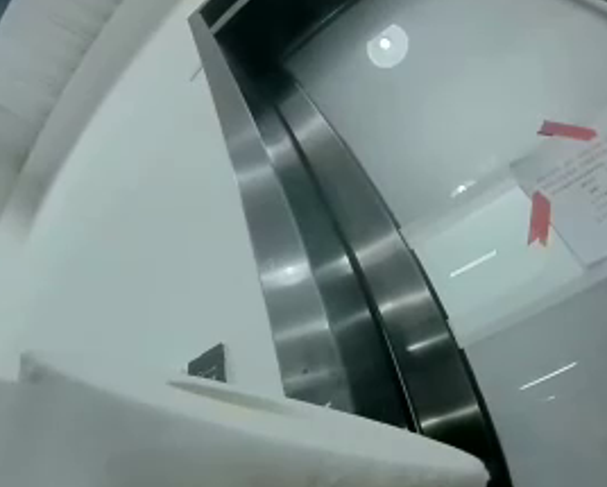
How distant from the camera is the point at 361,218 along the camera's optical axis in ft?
2.379

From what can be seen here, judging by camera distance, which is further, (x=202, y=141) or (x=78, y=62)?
(x=78, y=62)

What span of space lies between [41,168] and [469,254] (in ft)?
16.651

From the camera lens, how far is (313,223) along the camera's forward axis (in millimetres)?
584

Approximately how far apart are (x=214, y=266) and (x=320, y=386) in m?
0.360

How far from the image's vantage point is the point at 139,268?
834mm

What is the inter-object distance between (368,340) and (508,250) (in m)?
0.268

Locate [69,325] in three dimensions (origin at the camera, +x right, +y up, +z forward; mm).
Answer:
(-846, -253, 1035)

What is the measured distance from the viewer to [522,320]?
1.544 feet

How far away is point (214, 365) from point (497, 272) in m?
0.459

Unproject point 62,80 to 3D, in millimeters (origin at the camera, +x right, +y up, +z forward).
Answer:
(-2723, 2222, 3622)

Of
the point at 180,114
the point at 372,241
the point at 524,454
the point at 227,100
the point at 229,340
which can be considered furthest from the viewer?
the point at 180,114

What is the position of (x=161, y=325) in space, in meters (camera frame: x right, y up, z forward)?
(-0.287, -0.157, 0.647)

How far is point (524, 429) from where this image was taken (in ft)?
1.279

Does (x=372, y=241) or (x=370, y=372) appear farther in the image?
(x=372, y=241)

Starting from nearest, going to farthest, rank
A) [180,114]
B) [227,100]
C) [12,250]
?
1. [227,100]
2. [180,114]
3. [12,250]

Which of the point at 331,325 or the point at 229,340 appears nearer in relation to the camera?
the point at 331,325

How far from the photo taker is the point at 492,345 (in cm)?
47.5

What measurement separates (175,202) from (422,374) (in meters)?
0.699

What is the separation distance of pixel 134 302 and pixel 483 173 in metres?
0.785

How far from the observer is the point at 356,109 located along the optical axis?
3.043 feet

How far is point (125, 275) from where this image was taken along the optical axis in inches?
34.42

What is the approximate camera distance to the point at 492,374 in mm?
452
